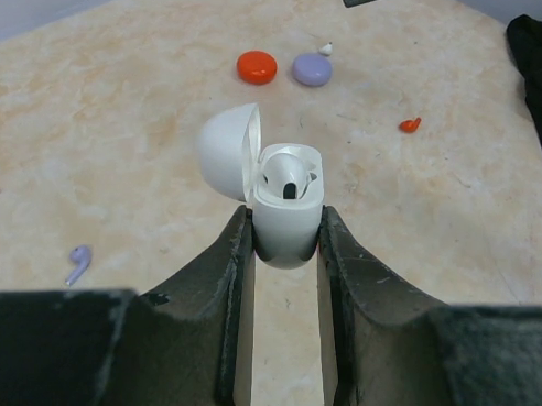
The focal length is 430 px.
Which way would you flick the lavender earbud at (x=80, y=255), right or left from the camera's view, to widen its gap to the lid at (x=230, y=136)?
Left
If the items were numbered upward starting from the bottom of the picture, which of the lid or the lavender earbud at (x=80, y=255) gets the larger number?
The lid
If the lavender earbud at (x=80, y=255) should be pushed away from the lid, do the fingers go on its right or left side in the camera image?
Right
